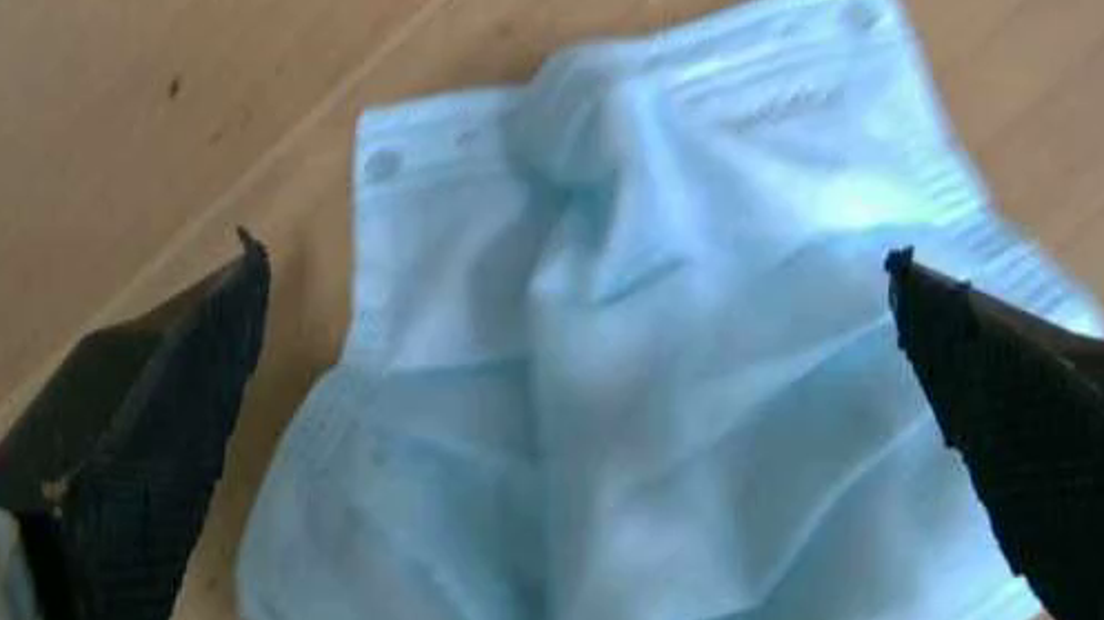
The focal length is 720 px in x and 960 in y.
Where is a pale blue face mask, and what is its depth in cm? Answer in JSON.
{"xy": [665, 414], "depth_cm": 12.6}
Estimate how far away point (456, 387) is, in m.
0.13
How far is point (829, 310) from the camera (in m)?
0.13
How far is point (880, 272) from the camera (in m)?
0.13
